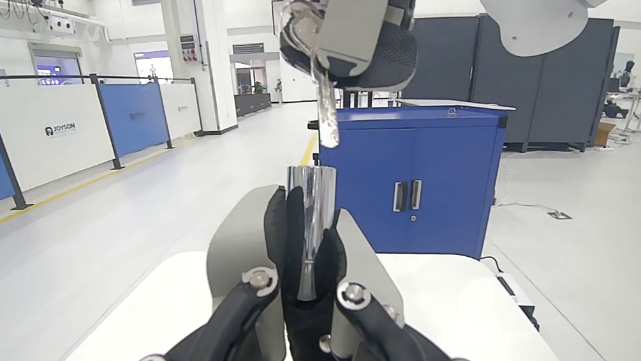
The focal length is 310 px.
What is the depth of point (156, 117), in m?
4.837
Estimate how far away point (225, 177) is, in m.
3.386
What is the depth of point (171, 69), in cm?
567.2
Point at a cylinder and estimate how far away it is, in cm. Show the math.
Pixel: (318, 182)
Endpoints: (312, 166), (312, 299)
Size in pixels = 299 - 166 = 133 px
Real size ≈ 4.7 cm
Distance from the camera = focal length × real size / size in pixels = 310 × 4.7 / 133 = 11.0 cm
